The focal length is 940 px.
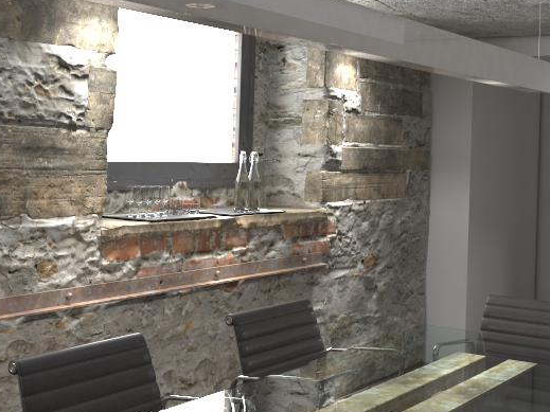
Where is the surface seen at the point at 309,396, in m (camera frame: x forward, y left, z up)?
(2.62, -0.10, -0.52)

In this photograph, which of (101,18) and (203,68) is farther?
(203,68)

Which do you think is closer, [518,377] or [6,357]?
[518,377]

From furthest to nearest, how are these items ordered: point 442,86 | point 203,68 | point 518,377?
1. point 442,86
2. point 203,68
3. point 518,377

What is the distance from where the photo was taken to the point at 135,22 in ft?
14.3

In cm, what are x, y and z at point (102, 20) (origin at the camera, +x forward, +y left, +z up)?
(364, 67, 72)

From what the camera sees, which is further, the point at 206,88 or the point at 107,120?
the point at 206,88

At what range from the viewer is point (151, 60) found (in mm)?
4456

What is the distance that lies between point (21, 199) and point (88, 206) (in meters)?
0.33

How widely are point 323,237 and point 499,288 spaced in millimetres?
2022

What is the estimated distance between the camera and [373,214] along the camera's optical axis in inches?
218

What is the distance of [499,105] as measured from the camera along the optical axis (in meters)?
6.41

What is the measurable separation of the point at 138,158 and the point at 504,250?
10.5 ft

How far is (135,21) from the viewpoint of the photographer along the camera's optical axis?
4.35m

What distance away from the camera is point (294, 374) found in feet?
9.43

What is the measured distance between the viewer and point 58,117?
347 cm

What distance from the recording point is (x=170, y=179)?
458cm

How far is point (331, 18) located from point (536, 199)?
5.39 m

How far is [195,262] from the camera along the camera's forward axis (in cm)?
418

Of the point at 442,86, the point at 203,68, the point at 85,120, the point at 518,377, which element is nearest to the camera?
the point at 518,377

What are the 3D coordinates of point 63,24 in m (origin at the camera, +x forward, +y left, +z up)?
(3.47, 0.78, 0.67)

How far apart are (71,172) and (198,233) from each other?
2.63ft

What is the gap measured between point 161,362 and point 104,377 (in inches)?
56.7
